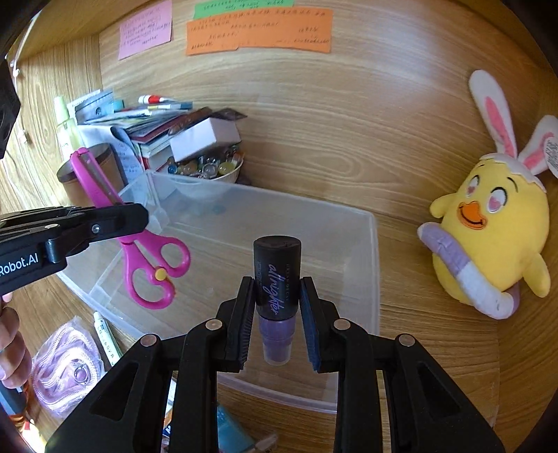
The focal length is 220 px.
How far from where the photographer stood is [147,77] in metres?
0.258

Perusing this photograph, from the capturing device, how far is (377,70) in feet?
0.586

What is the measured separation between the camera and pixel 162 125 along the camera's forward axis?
0.780 feet

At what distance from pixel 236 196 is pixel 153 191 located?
119mm

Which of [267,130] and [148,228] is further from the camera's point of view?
[267,130]

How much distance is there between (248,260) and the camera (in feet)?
0.756

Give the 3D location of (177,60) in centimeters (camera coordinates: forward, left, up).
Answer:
(23.0, 15.1, 26.6)

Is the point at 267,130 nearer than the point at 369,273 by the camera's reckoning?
No

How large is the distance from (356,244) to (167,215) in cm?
23.5

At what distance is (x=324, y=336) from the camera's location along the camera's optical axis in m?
0.071

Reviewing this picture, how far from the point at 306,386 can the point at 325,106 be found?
29.9 centimetres

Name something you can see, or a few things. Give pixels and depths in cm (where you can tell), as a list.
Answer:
- scissors (146, 257)
- bin (374, 279): 13.3 cm

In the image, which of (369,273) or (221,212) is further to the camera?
(221,212)

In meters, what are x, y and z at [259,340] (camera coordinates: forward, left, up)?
(0.169, 0.013, -0.095)

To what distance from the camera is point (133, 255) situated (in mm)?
122

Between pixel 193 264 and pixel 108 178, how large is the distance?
6.40 inches

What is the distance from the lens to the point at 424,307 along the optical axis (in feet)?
0.615

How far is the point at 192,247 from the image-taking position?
0.239 metres
